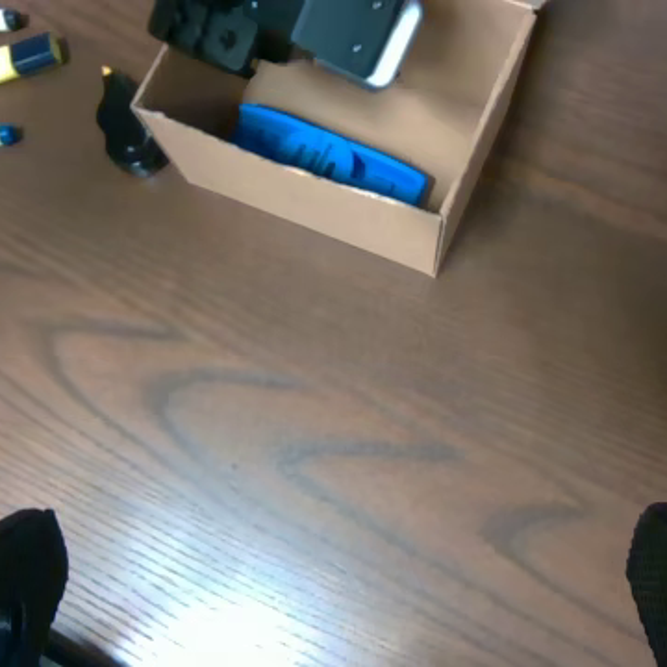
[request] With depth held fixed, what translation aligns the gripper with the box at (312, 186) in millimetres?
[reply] left: 18 mm, up: 4 mm
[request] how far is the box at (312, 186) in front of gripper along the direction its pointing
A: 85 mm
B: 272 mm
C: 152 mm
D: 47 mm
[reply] B
